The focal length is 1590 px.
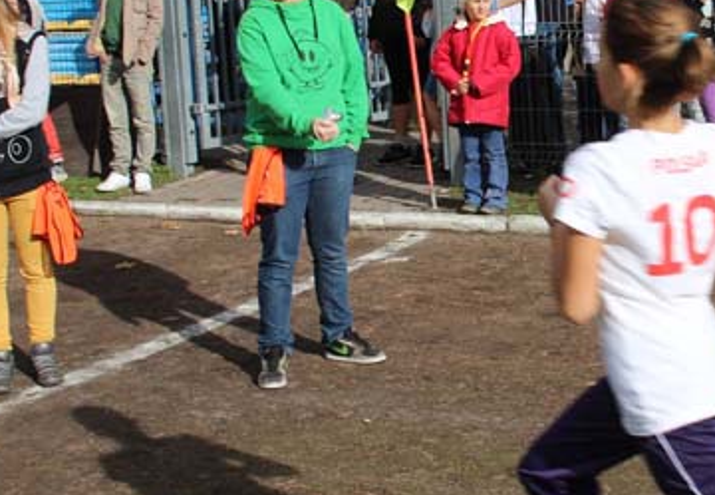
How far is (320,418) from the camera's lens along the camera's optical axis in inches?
279

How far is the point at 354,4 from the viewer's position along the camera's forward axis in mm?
14365

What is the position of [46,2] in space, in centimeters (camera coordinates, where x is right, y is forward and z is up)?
(-368, 1926, 290)

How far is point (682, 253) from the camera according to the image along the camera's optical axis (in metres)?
3.82

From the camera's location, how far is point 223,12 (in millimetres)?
14430

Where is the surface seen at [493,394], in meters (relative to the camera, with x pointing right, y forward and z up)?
(0.63, 7.33, -0.68)

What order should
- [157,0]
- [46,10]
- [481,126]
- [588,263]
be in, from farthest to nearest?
[46,10] → [157,0] → [481,126] → [588,263]

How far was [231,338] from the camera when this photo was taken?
8661 mm

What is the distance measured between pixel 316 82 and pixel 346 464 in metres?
2.01

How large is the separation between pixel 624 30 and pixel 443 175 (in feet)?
31.1

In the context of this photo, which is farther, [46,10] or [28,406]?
[46,10]

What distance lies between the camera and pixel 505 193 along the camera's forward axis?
1158 centimetres

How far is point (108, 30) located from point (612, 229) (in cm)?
1051

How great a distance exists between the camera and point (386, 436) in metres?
6.78

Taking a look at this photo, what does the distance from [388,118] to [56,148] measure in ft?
12.4

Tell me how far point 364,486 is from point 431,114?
8231mm

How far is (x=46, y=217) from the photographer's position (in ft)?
24.9

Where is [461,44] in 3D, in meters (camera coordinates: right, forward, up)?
(0.75, 11.53, 1.46)

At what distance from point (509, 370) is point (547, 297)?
5.17ft

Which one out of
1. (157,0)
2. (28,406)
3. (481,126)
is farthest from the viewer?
(157,0)

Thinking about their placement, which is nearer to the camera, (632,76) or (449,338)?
(632,76)

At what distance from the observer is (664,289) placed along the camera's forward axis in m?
3.84

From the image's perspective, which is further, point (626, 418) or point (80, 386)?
point (80, 386)
